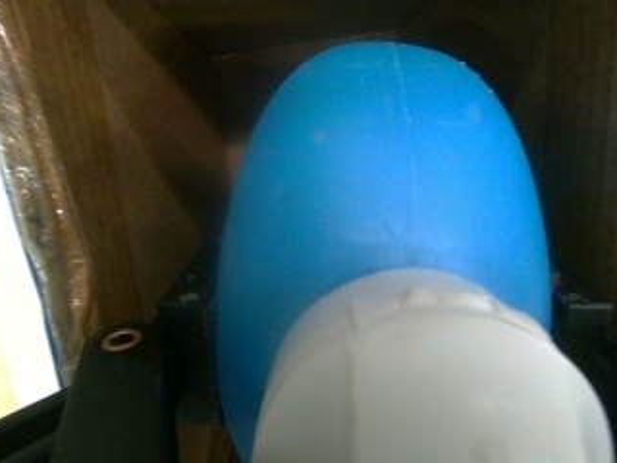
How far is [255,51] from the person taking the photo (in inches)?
8.13

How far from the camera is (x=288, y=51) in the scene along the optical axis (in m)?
0.208

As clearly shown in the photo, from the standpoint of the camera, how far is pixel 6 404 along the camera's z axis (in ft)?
0.868

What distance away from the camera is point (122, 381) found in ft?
0.231

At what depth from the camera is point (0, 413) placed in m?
0.266

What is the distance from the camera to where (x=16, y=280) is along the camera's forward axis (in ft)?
0.801

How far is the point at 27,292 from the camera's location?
9.66 inches

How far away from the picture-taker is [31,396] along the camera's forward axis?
26.0 centimetres

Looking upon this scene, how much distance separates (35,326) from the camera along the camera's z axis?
9.84 inches
